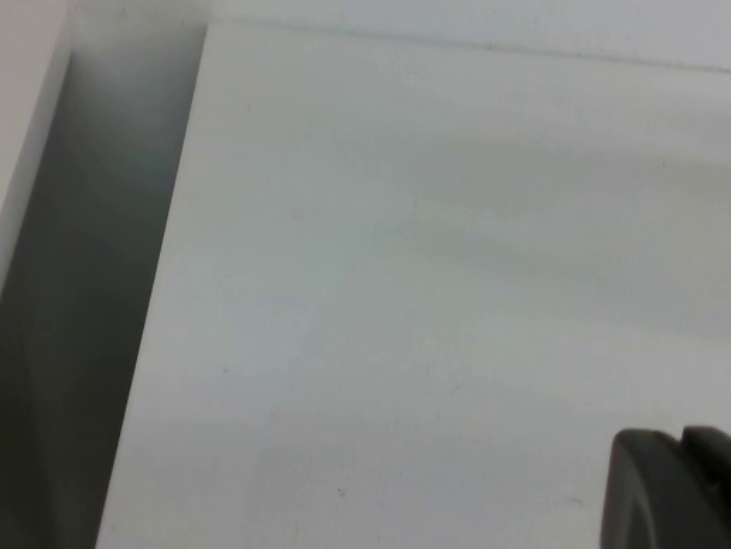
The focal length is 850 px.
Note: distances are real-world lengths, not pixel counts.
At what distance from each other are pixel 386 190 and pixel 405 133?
61 mm

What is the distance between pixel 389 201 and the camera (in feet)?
1.459

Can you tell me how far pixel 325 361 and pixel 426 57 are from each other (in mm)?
296

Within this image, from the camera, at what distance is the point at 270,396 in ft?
1.098

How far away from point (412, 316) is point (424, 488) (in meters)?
0.092

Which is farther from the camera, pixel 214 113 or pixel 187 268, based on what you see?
pixel 214 113

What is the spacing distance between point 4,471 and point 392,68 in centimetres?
60.1

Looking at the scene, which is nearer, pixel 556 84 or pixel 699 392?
pixel 699 392

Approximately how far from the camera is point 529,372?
1.189 feet

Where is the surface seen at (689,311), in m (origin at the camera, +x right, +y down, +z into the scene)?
(0.150, 0.017, 0.404)

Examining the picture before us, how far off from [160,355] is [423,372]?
10.8cm

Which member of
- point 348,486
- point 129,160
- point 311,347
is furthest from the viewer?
point 129,160

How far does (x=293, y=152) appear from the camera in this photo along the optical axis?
0.468 metres

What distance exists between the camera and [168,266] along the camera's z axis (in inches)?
15.16

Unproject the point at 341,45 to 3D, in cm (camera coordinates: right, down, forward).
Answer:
(-1.6, -15.4, 57.5)

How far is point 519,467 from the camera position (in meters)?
0.323

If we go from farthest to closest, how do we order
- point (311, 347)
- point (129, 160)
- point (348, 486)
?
point (129, 160) → point (311, 347) → point (348, 486)

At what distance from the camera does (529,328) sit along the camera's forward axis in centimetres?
38.3

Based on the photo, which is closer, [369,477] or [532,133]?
[369,477]

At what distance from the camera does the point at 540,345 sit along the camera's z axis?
37.5cm

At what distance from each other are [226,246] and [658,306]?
0.204 m

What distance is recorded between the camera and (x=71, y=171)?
64.9 centimetres

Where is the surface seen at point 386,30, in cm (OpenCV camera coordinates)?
(1.4, -16.6, 58.3)
